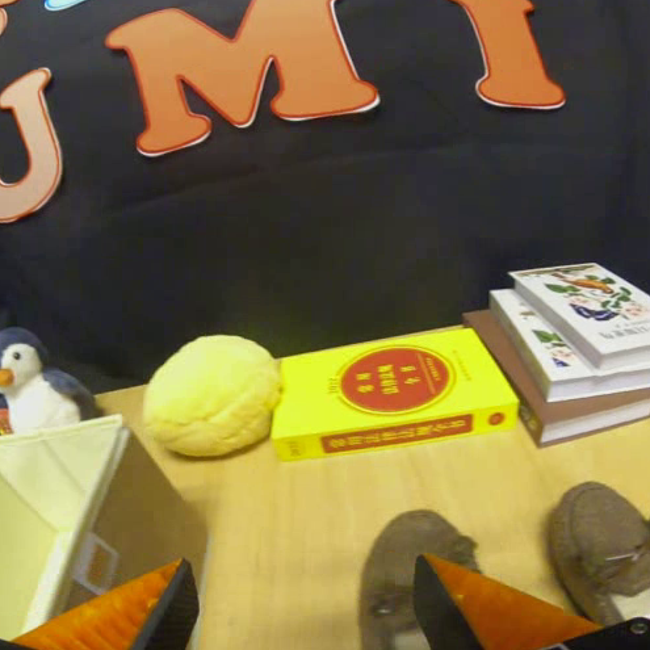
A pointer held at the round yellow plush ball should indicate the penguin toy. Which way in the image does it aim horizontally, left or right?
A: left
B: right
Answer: A
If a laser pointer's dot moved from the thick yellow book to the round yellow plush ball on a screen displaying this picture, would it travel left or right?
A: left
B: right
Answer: A
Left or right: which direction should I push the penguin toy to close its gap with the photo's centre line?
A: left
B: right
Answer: B
